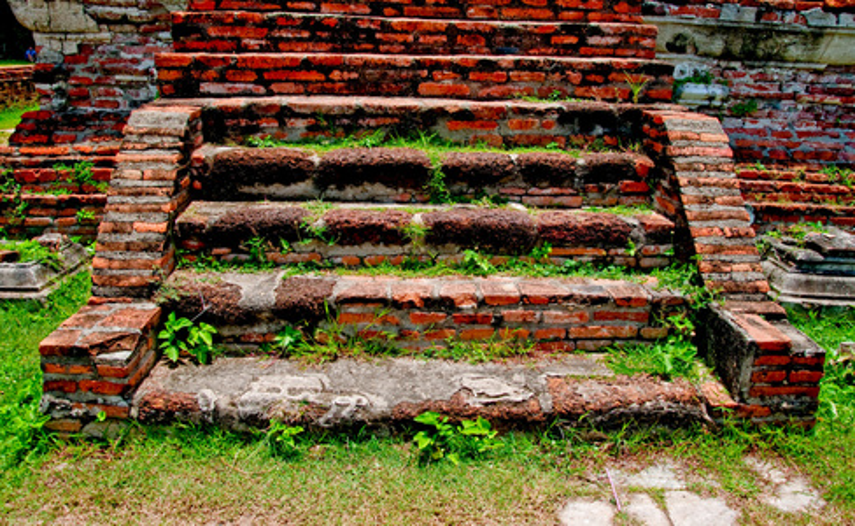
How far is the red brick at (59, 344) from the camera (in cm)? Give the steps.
Opposite edges: (39, 345), (78, 346)
Actual size: about 18.4 cm
Apparent size = sqrt((78 - 39)^2 + (346 - 345)^2) = 39 px
Focal length: about 520 px
Distance = focal length * actual size / apparent size = 520 * 18.4 / 39 = 245.3 cm
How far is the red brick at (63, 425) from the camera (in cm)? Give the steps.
Opposite edges: (45, 426), (83, 426)
Actual size: about 18.1 cm
Apparent size = 83 - 45 = 38 px
Distance = focal length * actual size / apparent size = 520 * 18.1 / 38 = 247.7 cm
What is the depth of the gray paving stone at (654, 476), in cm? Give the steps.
Opposite edges: (613, 476), (682, 477)
Actual size: about 31.5 cm
Apparent size = sqrt((682 - 613)^2 + (477 - 476)^2) = 69 px
Distance = focal length * actual size / apparent size = 520 * 31.5 / 69 = 237.4 cm
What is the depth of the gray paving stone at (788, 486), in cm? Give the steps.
Opposite edges: (745, 463), (824, 500)
Actual size: about 38.9 cm
Apparent size = sqrt((824 - 745)^2 + (500 - 463)^2) = 87 px
Distance = focal length * actual size / apparent size = 520 * 38.9 / 87 = 232.5 cm
